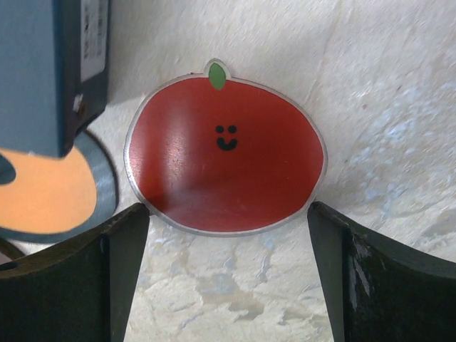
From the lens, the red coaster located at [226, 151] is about 5.2 inches away.
